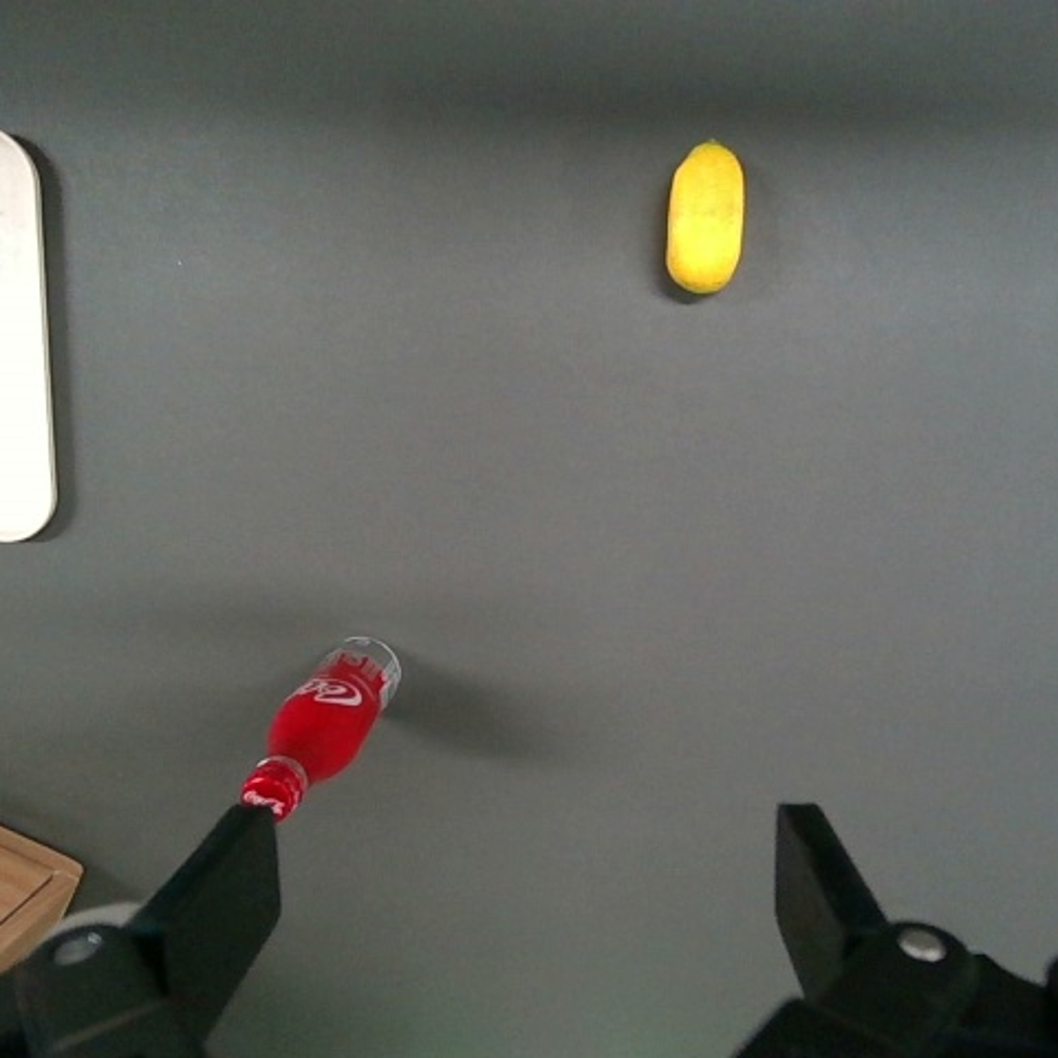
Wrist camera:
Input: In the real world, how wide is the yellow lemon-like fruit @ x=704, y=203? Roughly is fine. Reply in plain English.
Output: That'd be about 4 cm.
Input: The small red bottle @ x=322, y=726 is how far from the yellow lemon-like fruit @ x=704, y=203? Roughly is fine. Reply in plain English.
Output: My estimate is 38 cm.
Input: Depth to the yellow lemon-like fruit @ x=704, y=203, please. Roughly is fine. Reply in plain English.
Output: Looks like 50 cm.
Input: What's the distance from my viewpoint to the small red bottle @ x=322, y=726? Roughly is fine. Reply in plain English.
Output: I'd estimate 48 cm.
